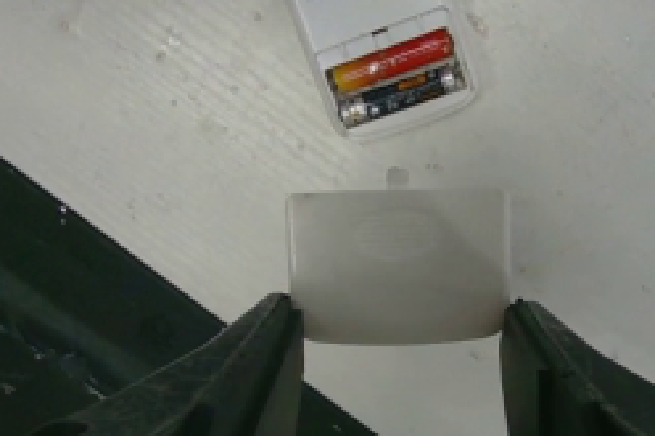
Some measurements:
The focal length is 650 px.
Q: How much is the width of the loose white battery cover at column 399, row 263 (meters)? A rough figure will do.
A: 0.05
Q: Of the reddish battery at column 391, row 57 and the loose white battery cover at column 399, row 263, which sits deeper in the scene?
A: reddish battery
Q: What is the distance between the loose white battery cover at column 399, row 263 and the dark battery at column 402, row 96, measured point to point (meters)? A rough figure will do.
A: 0.10
